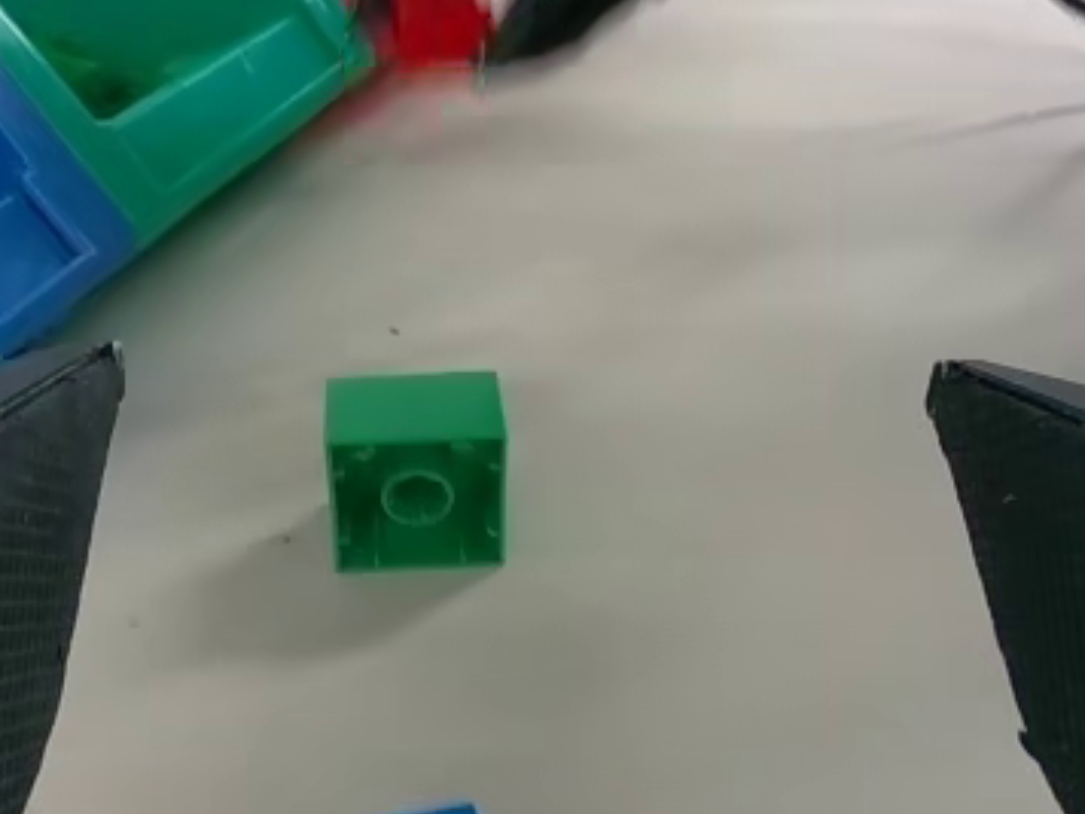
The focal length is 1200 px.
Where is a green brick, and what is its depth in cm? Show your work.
Pixel: (419, 446)
Endpoints: (412, 375), (420, 570)
Span in the image = sqrt((420 - 412)^2 + (570 - 375)^2) = 195 px
True span: about 3.7 cm
Distance = focal length * true span / span in the image = 1200 * 3.7 / 195 = 22.8 cm
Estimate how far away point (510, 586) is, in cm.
22.0
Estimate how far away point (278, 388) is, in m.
0.271
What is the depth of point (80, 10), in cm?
40.0
